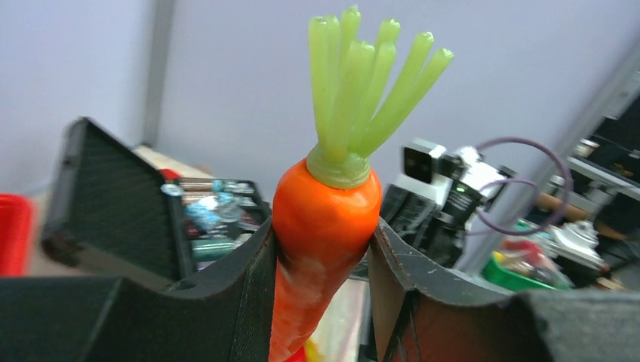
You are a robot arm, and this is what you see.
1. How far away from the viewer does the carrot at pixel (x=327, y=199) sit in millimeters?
The depth is 110 mm.
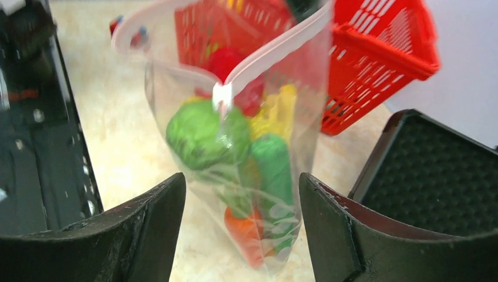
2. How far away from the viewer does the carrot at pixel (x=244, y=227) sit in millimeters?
The depth is 256 mm.
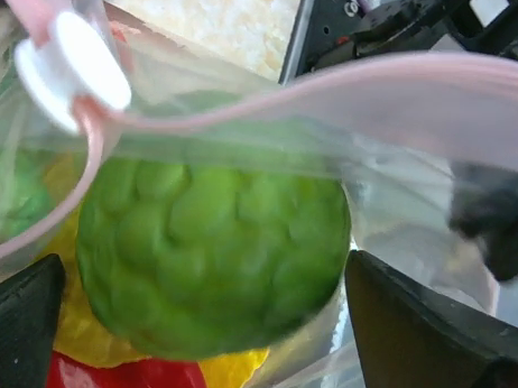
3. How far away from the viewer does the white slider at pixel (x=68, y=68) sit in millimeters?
The depth is 91 mm.
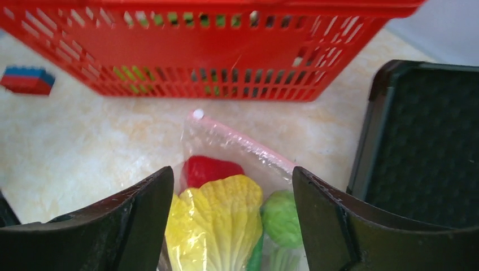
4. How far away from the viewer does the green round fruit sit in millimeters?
The depth is 285 mm.
